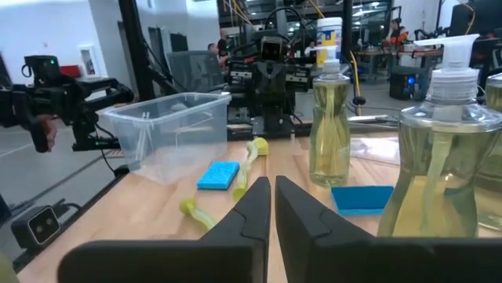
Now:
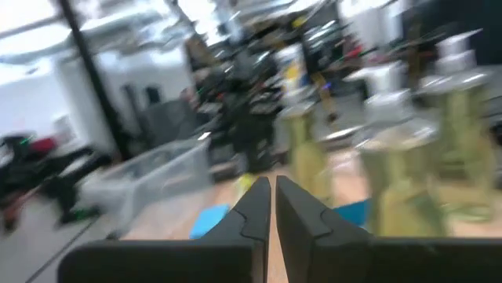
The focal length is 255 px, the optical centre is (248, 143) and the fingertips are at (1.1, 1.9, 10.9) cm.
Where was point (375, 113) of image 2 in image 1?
[437, 87]
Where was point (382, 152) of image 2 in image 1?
[431, 131]
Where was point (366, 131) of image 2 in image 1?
[420, 107]
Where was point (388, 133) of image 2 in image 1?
[446, 112]
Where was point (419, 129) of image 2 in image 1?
[484, 114]
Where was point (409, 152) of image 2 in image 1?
[463, 138]
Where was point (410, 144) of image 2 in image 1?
[469, 128]
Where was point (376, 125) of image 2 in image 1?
[434, 101]
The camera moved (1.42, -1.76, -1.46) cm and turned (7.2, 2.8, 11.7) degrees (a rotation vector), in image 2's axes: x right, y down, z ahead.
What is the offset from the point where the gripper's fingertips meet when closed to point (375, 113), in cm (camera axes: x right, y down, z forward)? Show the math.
In image 1: (437, 87)
Lens distortion: small
Corrected for the turn = (437, 87) rotated by (-7.2, -2.8, -11.7) degrees = (403, 87)
Shift in x = 403 - 375 = 28 px
Pixels from centre = 403 - 248 = 155 px
Depth = (focal length × move right - pixels from centre × move ahead) / shift = (255 × 1.42 - 155 × (-1.46)) / 28 = (362.1 - (-226.3)) / 28 = 588.4 / 28 = 21.0 cm
Right of the camera = (x - centre x) × depth / focal length = (375 - 248) × 21.0 / 255 = 10.5 cm
Down from the camera = (y - centre y) × depth / focal length = (113 - 143) × 21.0 / 255 = -2.5 cm
Offset = (right, down, depth) - fingertips = (10.5, -2.5, 21.0) - (1.1, 1.9, 10.9) = (9.4, -4.4, 10.1) cm
Between the fingers? no
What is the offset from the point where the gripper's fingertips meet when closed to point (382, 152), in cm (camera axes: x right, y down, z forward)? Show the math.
In image 1: (431, 131)
Lens distortion: small
Corrected for the turn = (431, 131) rotated by (-7.2, -2.8, -11.7) degrees = (409, 128)
Shift in x = 409 - 382 = 27 px
Pixels from centre = 409 - 248 = 161 px
Depth = (focal length × move right - pixels from centre × move ahead) / shift = (255 × 1.42 - 161 × (-1.46)) / 27 = (362.1 - (-235.06)) / 27 = 597.16 / 27 = 22.1 cm
Right of the camera = (x - centre x) × depth / focal length = (382 - 248) × 22.1 / 255 = 11.6 cm
Down from the camera = (y - centre y) × depth / focal length = (152 - 143) × 22.1 / 255 = 0.8 cm
Offset = (right, down, depth) - fingertips = (11.6, 0.8, 22.1) - (1.1, 1.9, 10.9) = (10.5, -1.1, 11.2) cm
Between the fingers? no
